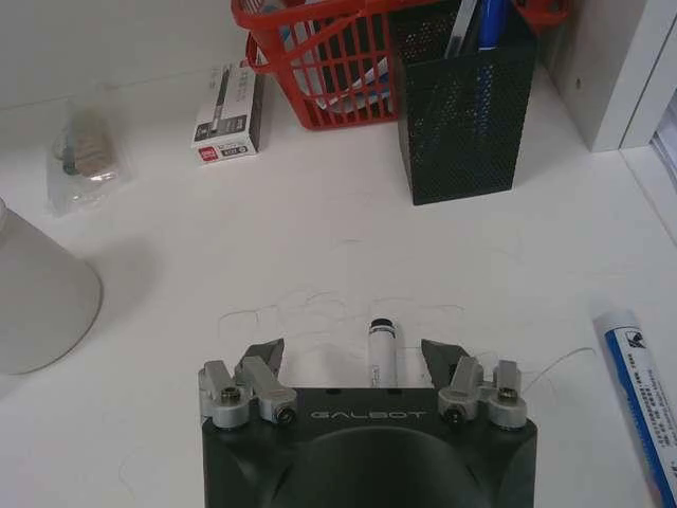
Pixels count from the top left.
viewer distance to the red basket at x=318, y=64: 0.315 m
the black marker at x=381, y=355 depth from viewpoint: 0.236 m
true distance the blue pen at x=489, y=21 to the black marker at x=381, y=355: 0.208 m
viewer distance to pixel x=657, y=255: 0.247 m
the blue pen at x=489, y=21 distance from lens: 0.247 m
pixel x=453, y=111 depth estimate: 0.248 m
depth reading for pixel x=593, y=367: 0.217 m
